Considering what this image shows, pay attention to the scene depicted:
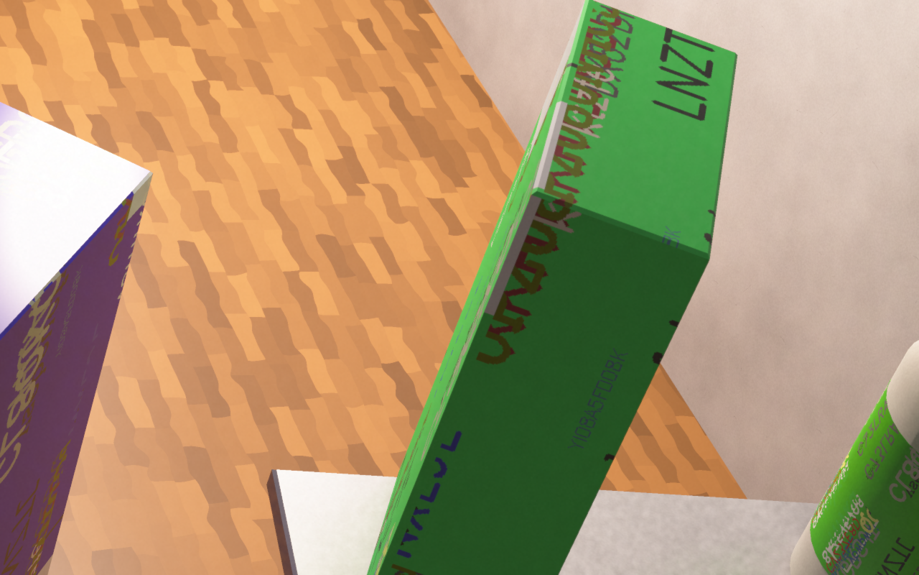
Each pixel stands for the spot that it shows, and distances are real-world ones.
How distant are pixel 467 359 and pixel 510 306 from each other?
0.058ft

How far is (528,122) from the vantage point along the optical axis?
3.383ft

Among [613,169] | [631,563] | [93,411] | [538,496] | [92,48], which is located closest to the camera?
[613,169]

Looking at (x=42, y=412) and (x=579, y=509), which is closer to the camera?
(x=579, y=509)

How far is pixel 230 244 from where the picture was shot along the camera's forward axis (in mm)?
904

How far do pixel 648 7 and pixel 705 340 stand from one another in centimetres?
15.5

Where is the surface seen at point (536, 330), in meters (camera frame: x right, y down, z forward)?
(0.016, 0.009, 0.428)

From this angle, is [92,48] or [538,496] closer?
[538,496]

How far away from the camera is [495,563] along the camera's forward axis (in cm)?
46.7

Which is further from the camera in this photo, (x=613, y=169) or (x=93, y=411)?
(x=93, y=411)

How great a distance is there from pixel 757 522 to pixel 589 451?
0.174 meters

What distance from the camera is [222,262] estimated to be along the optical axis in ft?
2.928

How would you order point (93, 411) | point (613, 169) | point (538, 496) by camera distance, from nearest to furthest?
point (613, 169) < point (538, 496) < point (93, 411)

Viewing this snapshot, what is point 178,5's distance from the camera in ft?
3.420

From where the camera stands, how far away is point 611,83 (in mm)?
452

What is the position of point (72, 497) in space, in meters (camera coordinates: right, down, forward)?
(-0.143, 0.077, 0.759)

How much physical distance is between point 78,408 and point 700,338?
0.359 meters

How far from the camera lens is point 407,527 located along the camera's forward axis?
1.528 feet

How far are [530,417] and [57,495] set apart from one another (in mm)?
252

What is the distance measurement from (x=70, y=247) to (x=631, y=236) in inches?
7.61

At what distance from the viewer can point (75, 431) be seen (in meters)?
0.632

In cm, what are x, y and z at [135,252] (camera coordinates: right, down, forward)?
(-13.9, -1.5, 88.0)

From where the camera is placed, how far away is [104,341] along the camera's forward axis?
0.617 metres
